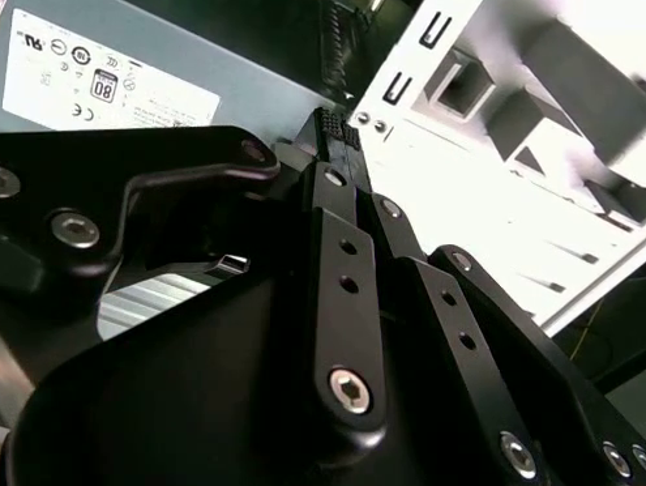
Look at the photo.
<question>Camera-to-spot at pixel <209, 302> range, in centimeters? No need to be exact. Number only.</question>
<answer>8</answer>
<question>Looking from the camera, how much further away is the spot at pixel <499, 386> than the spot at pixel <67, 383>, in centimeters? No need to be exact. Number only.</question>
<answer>3</answer>
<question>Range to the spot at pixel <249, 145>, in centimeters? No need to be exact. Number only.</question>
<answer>12</answer>
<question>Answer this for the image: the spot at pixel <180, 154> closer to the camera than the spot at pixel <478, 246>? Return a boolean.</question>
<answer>True</answer>
